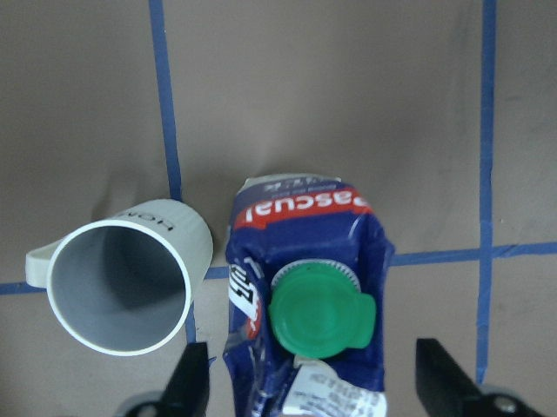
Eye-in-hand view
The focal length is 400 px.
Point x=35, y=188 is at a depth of 31.9 centimeters.
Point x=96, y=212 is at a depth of 32.3 centimeters.
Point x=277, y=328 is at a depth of 13.3 centimeters.
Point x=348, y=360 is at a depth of 13.7 centimeters.
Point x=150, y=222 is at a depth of 24.5 centimeters.
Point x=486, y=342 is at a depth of 34.1 centimeters.
